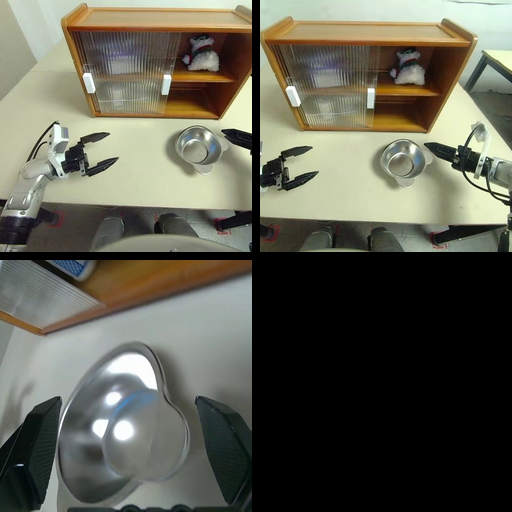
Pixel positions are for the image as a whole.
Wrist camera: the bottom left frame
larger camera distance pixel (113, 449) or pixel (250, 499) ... pixel (113, 449)
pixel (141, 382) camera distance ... 191 mm
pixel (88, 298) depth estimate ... 278 mm
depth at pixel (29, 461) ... 66 mm
